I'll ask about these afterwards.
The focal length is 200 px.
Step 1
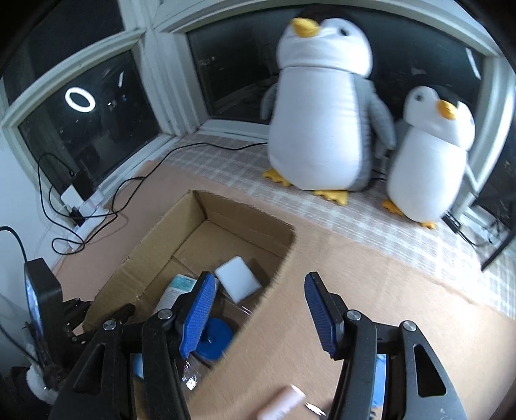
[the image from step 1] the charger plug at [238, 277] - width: 1.4 inches
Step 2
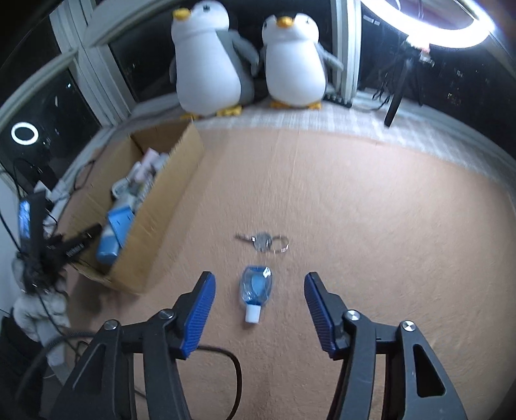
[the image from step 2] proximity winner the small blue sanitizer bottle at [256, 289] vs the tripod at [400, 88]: the small blue sanitizer bottle
